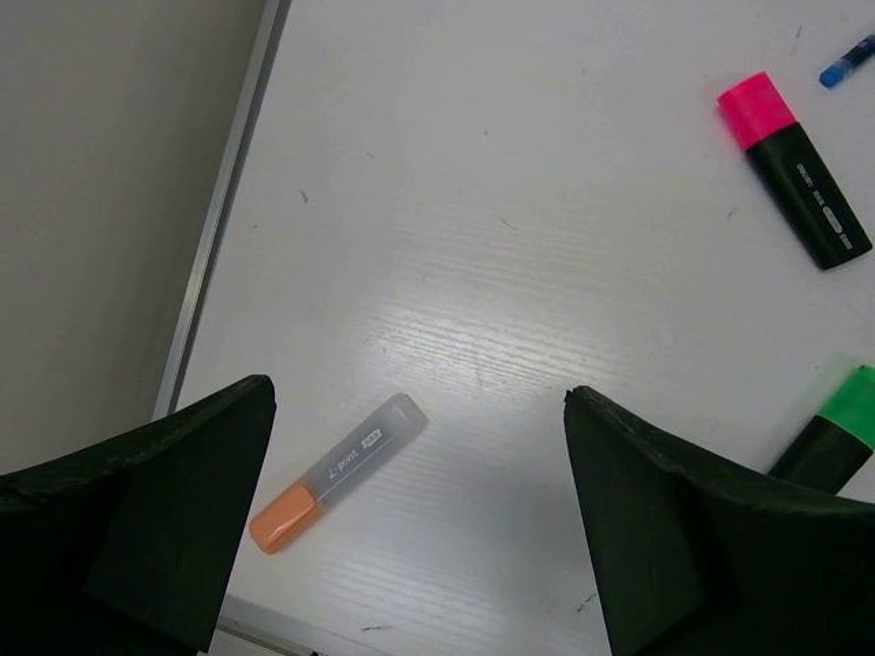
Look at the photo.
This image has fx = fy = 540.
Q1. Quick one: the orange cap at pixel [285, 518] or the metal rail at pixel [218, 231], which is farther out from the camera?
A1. The metal rail.

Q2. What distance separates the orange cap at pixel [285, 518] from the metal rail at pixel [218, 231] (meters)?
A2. ~0.185 m.

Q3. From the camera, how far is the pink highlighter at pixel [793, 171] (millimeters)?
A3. ~263 mm.

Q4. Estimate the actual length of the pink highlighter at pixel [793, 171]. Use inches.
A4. ~4.1 in.

